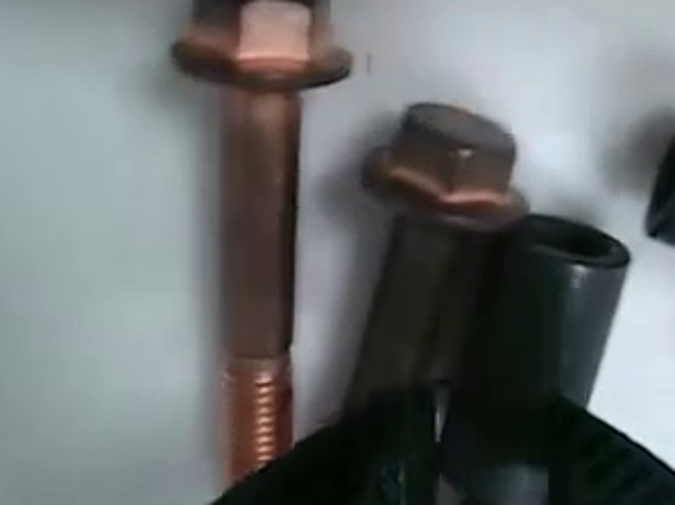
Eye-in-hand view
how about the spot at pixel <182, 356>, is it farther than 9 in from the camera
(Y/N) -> N.
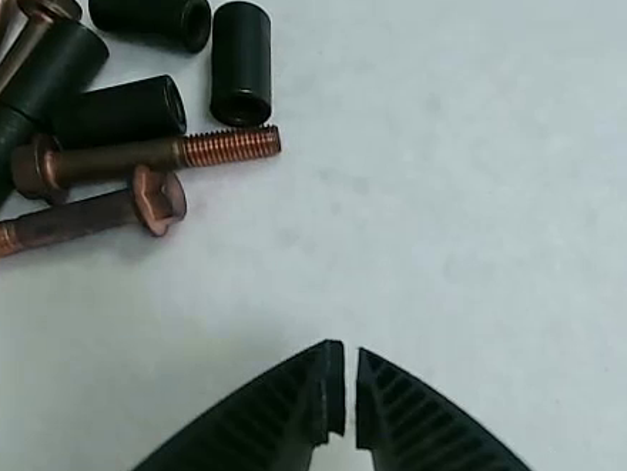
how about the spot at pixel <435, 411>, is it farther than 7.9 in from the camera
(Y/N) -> N.
